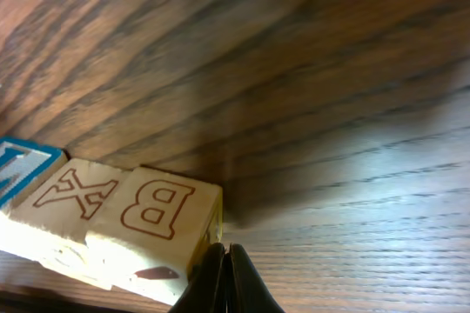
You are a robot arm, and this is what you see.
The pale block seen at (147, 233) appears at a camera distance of 0.078 m.
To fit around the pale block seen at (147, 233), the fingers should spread 0.032 m.
